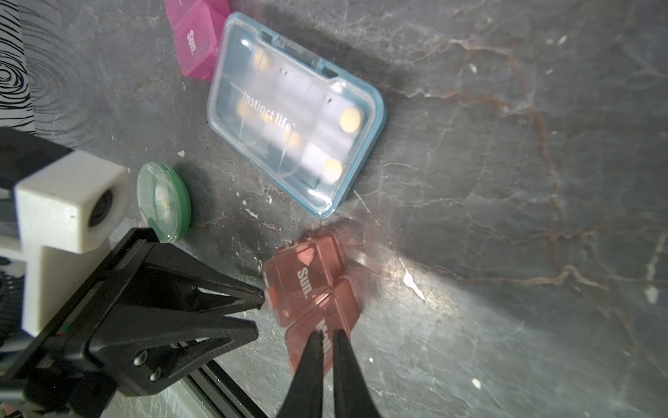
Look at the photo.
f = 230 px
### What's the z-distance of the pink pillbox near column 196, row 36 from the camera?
15.1 centimetres

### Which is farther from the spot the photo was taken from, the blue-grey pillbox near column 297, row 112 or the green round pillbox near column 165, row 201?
The green round pillbox

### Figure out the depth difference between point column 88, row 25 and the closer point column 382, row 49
15.0 centimetres

